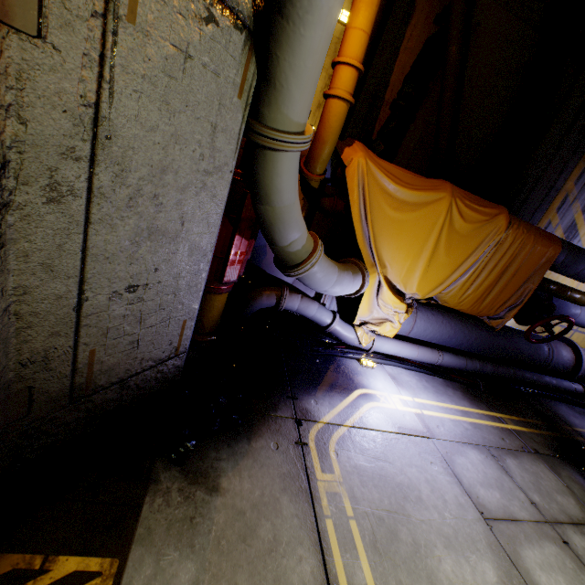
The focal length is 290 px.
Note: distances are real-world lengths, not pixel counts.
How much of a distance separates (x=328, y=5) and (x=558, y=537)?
407cm

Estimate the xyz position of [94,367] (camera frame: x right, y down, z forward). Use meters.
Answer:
(-1.11, 0.42, 1.65)

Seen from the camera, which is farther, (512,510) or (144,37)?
(512,510)

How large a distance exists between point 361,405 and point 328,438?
709 millimetres

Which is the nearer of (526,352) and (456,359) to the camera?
(456,359)

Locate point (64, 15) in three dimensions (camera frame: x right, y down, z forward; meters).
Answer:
(-0.71, -0.86, 0.91)

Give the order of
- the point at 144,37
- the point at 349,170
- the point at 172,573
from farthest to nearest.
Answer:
the point at 349,170 → the point at 172,573 → the point at 144,37

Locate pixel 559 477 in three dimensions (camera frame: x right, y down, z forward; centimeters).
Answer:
(290, 201, 317)

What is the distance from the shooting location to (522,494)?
2.75 meters

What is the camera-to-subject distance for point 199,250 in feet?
6.37

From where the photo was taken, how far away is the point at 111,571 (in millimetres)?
1351

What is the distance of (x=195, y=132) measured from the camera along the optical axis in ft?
4.91

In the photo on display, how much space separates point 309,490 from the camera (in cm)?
207

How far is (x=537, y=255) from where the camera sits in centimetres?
438

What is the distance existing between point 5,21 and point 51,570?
2.04 metres

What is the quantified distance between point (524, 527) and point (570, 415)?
3487 mm

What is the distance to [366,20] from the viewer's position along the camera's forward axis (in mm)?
2594

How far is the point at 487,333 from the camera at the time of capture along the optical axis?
16.3 ft

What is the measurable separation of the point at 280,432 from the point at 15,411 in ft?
5.58

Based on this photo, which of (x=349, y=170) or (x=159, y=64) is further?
(x=349, y=170)

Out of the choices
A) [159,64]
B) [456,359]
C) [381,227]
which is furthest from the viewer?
[456,359]

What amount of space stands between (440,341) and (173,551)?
14.7 feet

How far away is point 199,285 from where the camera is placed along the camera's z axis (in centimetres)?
211
